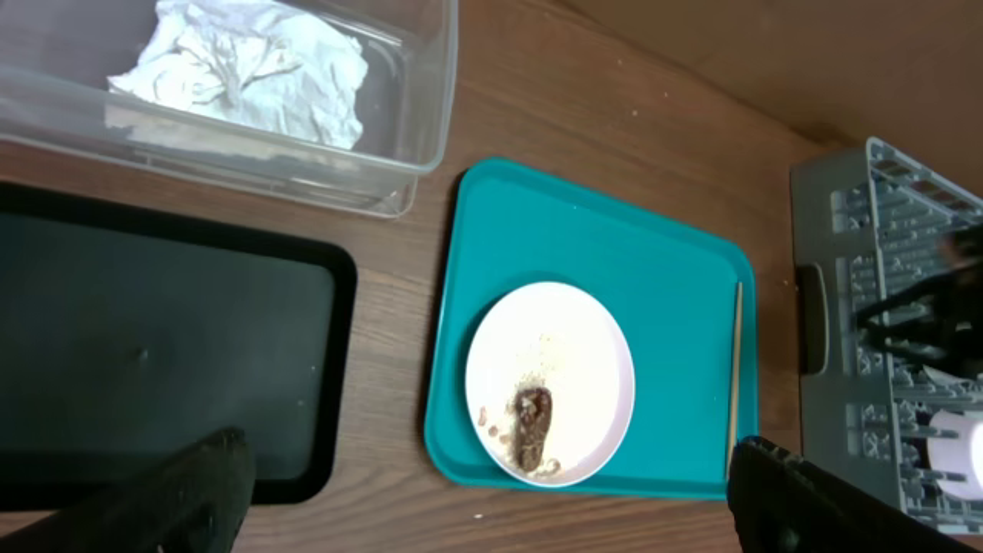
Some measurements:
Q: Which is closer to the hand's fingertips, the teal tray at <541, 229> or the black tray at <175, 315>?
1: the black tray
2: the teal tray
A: 1
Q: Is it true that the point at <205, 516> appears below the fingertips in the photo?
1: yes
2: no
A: 1
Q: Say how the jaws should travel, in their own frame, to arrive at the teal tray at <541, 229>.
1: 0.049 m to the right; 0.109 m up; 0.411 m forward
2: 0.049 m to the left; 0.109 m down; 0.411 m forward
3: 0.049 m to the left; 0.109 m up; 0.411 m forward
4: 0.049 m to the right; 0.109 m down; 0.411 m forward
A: 4
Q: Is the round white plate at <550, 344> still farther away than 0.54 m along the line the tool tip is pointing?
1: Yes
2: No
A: 2
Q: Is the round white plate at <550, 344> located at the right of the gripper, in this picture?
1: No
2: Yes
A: 2
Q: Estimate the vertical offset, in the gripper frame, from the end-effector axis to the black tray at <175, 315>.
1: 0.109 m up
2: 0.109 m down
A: 2
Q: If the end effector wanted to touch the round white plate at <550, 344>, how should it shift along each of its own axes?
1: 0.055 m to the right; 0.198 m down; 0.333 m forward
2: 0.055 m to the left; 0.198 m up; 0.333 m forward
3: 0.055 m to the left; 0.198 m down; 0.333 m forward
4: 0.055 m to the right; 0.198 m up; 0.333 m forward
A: 1
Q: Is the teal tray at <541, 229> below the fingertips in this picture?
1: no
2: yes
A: 1
